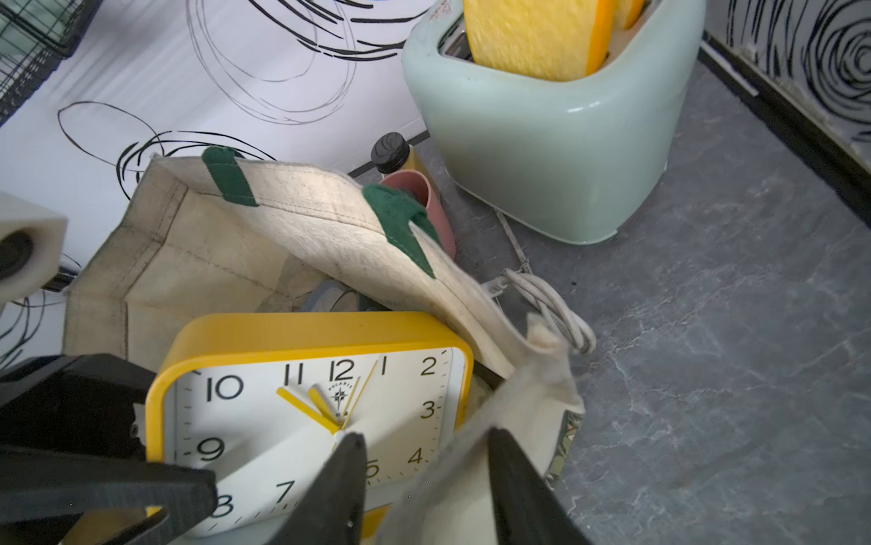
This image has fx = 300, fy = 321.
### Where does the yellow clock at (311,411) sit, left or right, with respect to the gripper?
Left, judging by the image.

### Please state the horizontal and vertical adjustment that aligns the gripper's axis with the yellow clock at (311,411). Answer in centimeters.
Move the gripper 5.2 cm left and 2.5 cm down.

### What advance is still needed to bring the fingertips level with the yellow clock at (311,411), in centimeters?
It's 3.2 cm.

